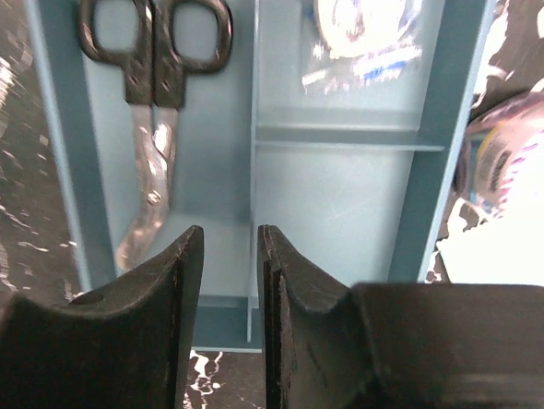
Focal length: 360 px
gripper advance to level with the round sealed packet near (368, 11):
0.053m
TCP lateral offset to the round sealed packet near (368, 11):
right by 0.053m
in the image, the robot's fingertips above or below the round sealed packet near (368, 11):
below
